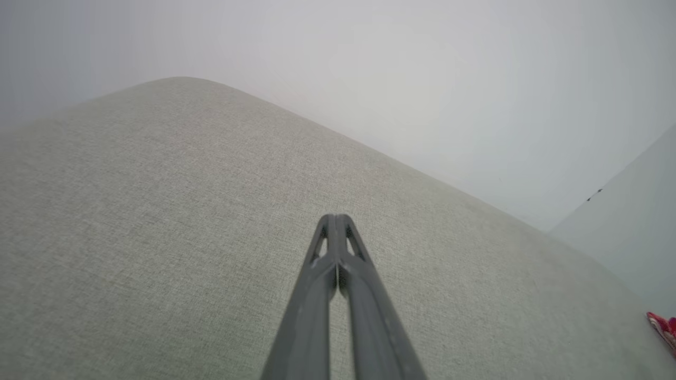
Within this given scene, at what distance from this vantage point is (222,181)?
0.266m

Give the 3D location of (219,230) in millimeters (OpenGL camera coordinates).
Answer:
(-99, -42, -220)

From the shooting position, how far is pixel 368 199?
1.094 ft

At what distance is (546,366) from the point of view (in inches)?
9.66

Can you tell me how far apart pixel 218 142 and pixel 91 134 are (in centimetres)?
12.3

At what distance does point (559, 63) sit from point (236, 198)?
2.301ft

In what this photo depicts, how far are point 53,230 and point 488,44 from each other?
0.707m

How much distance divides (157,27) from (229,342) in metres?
0.709

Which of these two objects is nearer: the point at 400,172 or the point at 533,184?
the point at 400,172

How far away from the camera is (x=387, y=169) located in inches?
17.19

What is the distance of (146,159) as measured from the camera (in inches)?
10.05

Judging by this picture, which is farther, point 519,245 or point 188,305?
point 519,245

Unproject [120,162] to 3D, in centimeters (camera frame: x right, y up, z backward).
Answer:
(-20.3, 1.7, -24.1)

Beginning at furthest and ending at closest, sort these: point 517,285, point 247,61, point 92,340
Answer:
1. point 247,61
2. point 517,285
3. point 92,340

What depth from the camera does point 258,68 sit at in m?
0.616

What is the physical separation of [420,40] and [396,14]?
0.235 ft

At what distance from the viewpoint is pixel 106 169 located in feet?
0.755

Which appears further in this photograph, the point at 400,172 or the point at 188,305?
the point at 400,172

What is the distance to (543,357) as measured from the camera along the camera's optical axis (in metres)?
0.250

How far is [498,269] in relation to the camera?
0.327 metres

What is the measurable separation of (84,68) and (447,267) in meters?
0.935

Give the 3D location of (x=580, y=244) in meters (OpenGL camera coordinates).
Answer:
(0.779, -0.205, -0.807)

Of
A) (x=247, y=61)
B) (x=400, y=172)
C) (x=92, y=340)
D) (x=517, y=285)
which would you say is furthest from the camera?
(x=247, y=61)
